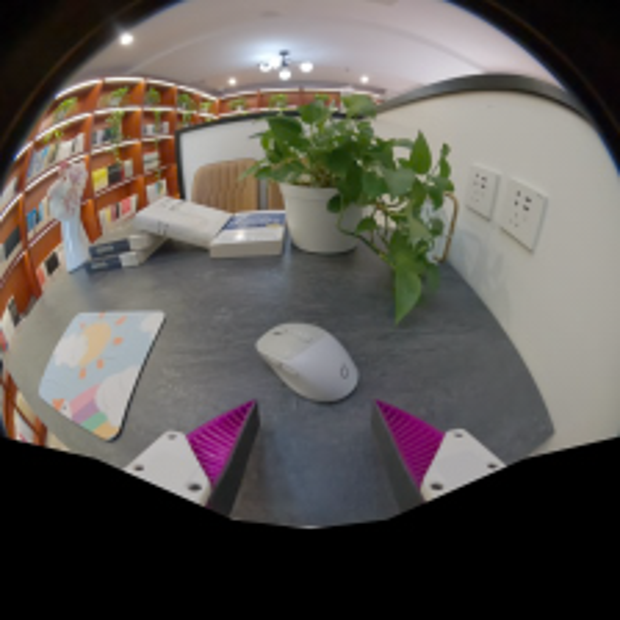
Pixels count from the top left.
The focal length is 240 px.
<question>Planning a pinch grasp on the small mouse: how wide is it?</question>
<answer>0.059 m.</answer>
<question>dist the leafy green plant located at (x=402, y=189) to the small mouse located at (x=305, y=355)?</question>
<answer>0.203 m.</answer>
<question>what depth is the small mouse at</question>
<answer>0.206 m.</answer>
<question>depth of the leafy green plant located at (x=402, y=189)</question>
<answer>0.230 m.</answer>
